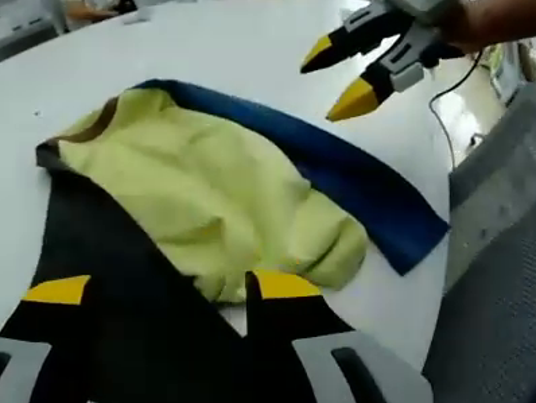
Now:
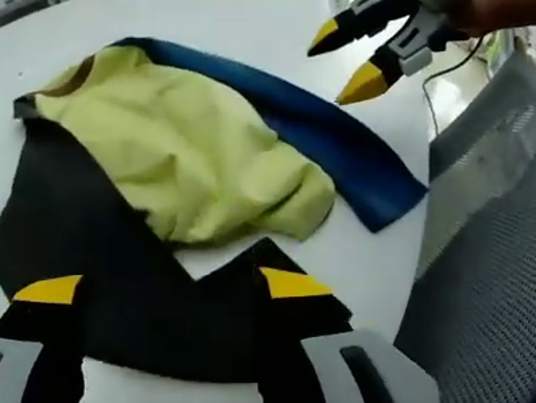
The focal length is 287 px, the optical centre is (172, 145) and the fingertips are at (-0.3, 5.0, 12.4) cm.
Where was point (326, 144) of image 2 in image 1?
[353, 189]
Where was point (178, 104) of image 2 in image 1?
[211, 153]
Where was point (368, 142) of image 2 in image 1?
[393, 184]
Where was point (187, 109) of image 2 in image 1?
[221, 159]
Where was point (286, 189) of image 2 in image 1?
[325, 244]
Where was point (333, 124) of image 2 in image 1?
[358, 167]
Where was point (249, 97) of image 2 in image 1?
[279, 144]
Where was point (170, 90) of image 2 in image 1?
[202, 139]
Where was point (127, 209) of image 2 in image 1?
[174, 273]
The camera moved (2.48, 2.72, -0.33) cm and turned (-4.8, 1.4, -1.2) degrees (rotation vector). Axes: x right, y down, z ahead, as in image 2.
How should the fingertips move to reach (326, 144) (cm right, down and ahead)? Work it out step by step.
Match in image 1: (353, 189)
Lens distortion: too large to triangulate
Depth ≈ 24.3 cm
Right of the camera ≈ 14.6 cm
Down from the camera ≈ 0.0 cm
From the fingertips = (right, down, depth) - fingertips = (14.6, 0.0, 24.3) - (-0.3, 5.0, 12.4) = (14.9, -5.0, 11.9) cm
Would the fingertips close on that exact spot? no
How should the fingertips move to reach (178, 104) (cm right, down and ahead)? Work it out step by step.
Match in image 1: (211, 153)
Lens distortion: small
Corrected for the turn = (211, 153) rotated by (4.8, -1.4, 1.2) degrees = (204, 130)
Disparity in x = 204 - 178 = 26 px
Pixels from centre = 204 - 172 = 32 px
Depth = (focal length * move right - pixels from centre * move ahead) / disparity = (287 * 2.48 - 32 * (-0.33)) / 26 = (711.76 - (-10.56)) / 26 = 722.32 / 26 = 27.8 cm
Right of the camera = (x - centre x) * depth / focal length = (178 - 172) * 27.8 / 287 = 0.6 cm
Down from the camera = (y - centre y) * depth / focal length = (104 - 145) * 27.8 / 287 = -4.0 cm
From the fingertips = (right, down, depth) - fingertips = (0.6, -4.0, 27.8) - (-0.3, 5.0, 12.4) = (0.9, -9.0, 15.4) cm
Would the fingertips close on that exact spot? no
